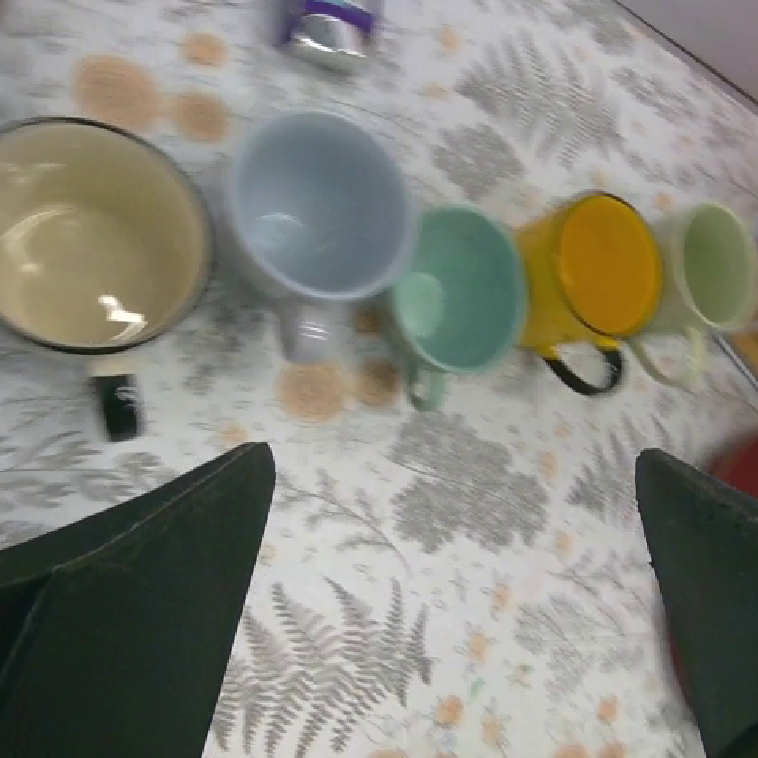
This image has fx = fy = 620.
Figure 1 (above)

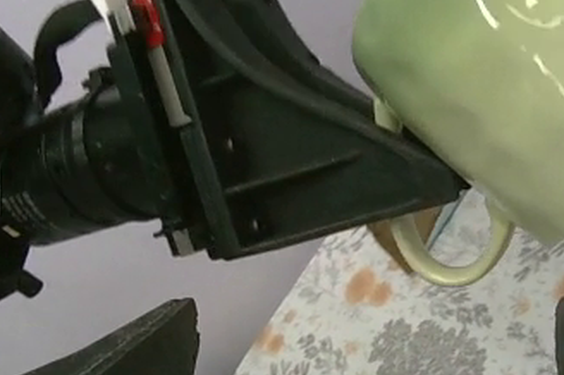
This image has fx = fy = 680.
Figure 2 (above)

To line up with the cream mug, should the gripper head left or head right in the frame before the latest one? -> Right
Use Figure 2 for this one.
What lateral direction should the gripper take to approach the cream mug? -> Right
